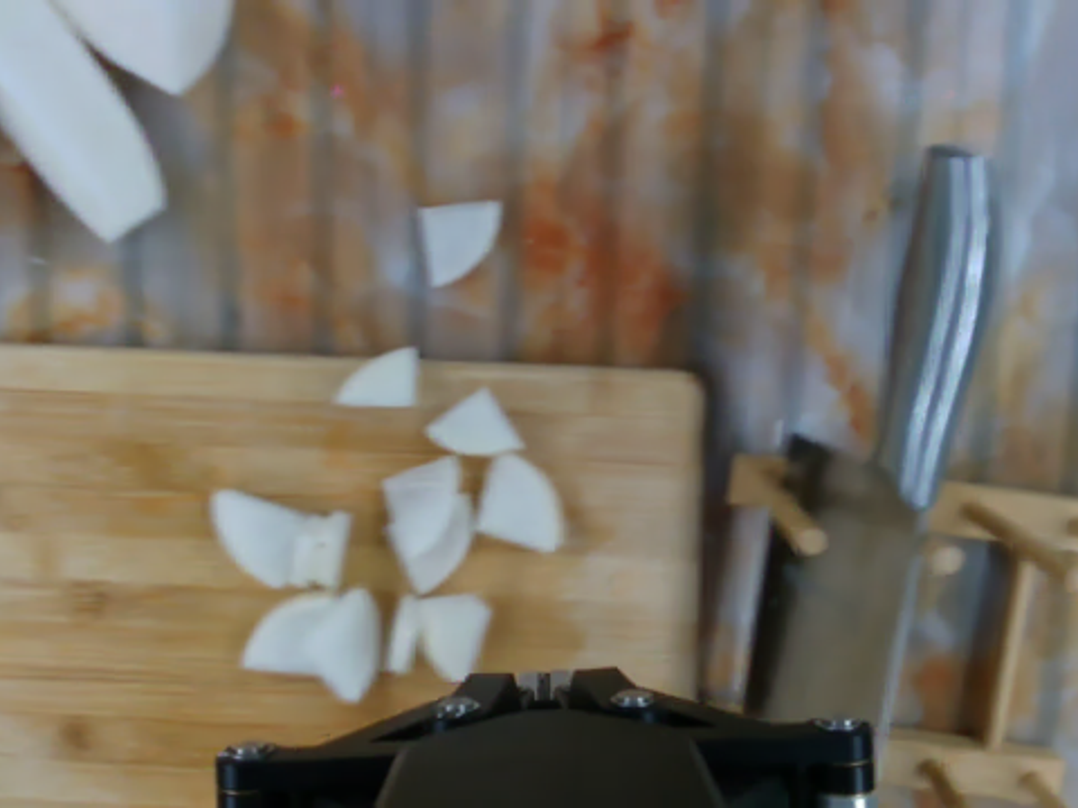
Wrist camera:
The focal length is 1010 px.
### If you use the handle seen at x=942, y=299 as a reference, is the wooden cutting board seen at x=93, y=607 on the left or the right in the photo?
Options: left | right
left

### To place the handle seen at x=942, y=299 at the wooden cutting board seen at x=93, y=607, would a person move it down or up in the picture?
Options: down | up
down

